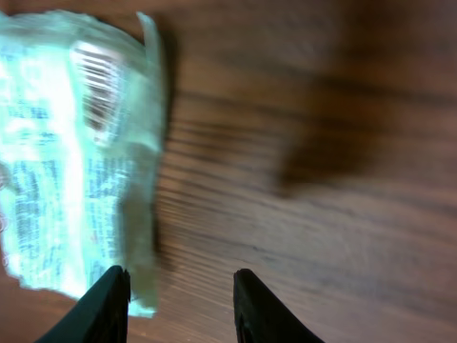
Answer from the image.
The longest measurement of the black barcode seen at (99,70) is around 2.2 cm.
